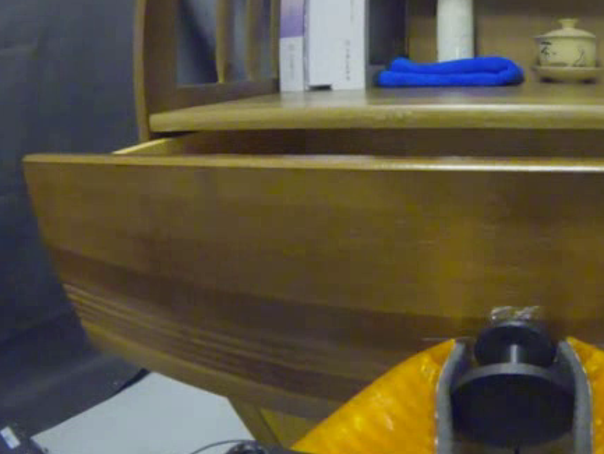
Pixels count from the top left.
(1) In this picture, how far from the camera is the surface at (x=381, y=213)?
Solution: 140 millimetres
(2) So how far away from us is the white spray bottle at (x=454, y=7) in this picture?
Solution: 428 millimetres
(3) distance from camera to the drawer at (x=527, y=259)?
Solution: 124 millimetres
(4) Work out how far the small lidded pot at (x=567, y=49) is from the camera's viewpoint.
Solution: 364 millimetres
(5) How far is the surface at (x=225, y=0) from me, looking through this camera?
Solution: 358 millimetres
